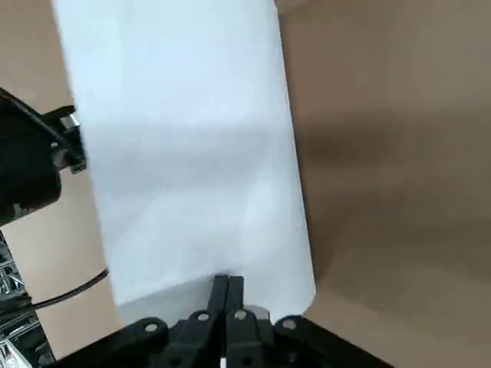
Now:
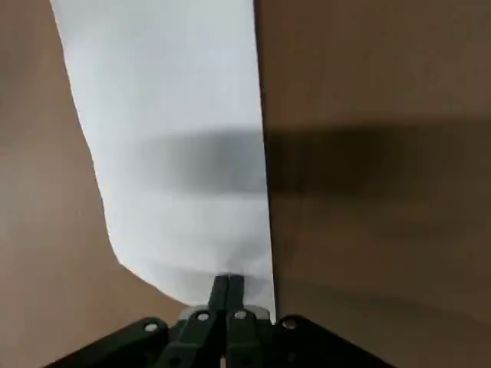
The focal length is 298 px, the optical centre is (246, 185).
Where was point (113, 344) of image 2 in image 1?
on the gripper
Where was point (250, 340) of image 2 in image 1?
on the gripper
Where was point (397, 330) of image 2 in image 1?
[392, 279]
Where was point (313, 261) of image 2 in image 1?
[335, 243]
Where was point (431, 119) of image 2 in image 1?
[388, 154]
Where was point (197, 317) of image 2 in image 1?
on the gripper
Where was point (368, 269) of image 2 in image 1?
[369, 244]
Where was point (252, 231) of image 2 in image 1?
[293, 230]
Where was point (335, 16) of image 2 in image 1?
[326, 99]
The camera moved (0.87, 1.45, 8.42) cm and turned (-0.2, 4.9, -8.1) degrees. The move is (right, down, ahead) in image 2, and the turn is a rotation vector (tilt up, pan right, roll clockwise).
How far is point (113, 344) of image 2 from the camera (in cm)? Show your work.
In image 1: it moves with the camera, so can't triangulate
Depth ≈ 9.3 cm
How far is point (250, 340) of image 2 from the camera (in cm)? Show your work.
In image 1: it moves with the camera, so can't triangulate
Depth ≈ 8.9 cm
